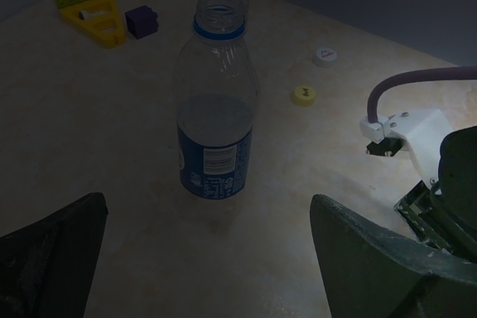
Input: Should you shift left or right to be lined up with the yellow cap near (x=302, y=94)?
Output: Right.
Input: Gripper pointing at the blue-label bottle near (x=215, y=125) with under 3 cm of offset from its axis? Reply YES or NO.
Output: NO.
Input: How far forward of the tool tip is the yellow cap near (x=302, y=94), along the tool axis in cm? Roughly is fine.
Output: About 29 cm.
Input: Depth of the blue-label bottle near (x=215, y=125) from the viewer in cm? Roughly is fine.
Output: About 25 cm.
